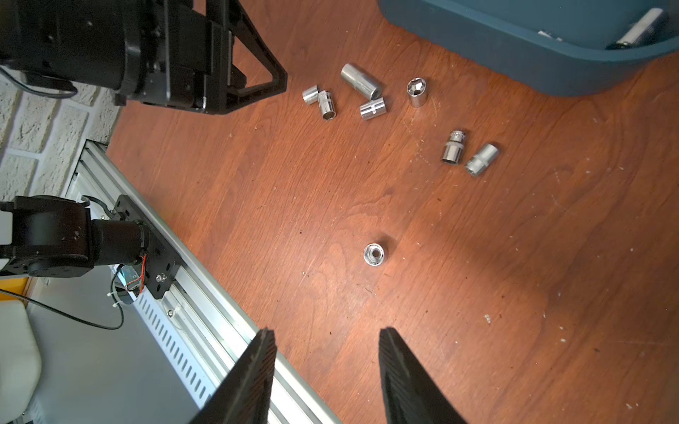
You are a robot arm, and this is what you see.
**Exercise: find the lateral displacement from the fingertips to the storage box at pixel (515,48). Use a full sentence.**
The left-right offset of the storage box at pixel (515,48) with respect to the end effector is 12.2 centimetres right.

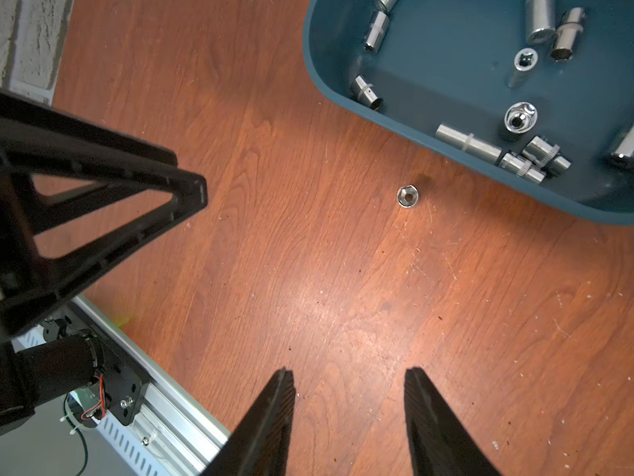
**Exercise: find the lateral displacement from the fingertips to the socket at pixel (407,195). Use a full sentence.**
The left-right offset of the socket at pixel (407,195) with respect to the end effector is 4.4 centimetres right.

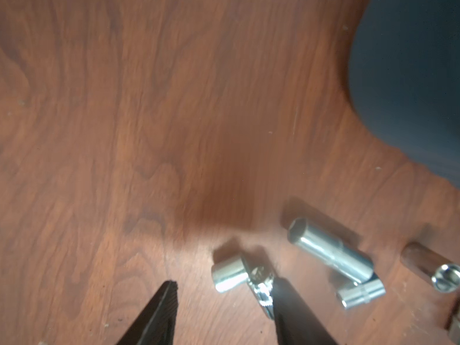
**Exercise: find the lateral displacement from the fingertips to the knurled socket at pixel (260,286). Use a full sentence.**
The left-right offset of the knurled socket at pixel (260,286) with respect to the end effector is 1.9 centimetres right.

